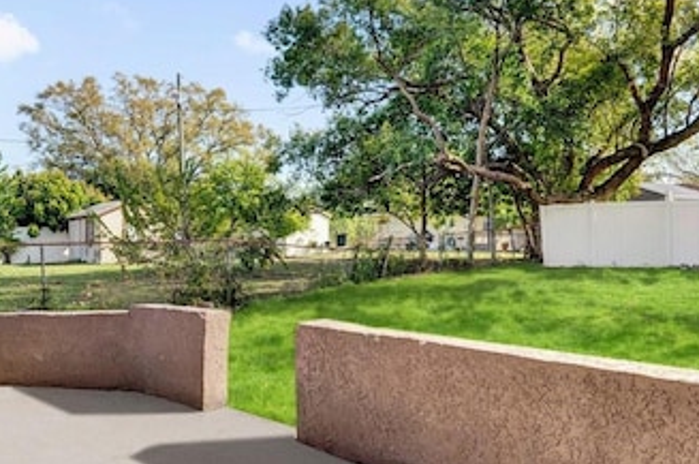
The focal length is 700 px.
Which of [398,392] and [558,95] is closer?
[398,392]

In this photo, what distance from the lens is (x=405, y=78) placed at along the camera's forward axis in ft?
59.0

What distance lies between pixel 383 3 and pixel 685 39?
25.1ft

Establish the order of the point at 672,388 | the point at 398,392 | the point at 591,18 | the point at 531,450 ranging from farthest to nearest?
the point at 591,18 > the point at 398,392 > the point at 531,450 > the point at 672,388

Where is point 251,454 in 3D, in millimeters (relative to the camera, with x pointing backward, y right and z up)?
(-5046, -725, -1608)

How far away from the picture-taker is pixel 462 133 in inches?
735

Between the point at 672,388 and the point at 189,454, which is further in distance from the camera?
the point at 189,454

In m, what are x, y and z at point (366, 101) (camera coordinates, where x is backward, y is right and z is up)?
(-18.42, 0.39, 3.41)

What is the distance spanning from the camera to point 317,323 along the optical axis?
5.12 m

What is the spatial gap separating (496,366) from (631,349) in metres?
5.74

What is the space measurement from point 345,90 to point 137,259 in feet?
25.5

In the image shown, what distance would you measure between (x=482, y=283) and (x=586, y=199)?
292 inches

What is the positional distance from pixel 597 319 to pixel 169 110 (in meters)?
41.2

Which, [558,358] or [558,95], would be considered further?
[558,95]

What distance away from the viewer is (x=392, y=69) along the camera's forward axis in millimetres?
17458

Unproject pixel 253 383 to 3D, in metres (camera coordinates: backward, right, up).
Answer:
(-7.67, -1.08, -1.67)

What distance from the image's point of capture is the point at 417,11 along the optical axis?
16.2 metres

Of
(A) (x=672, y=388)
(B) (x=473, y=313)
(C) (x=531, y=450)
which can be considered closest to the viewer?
(A) (x=672, y=388)

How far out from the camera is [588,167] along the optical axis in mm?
20974

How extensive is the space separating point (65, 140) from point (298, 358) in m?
51.5

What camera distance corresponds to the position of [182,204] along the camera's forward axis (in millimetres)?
14202

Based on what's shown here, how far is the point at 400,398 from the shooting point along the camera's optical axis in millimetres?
4429

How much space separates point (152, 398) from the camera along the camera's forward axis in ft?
22.1
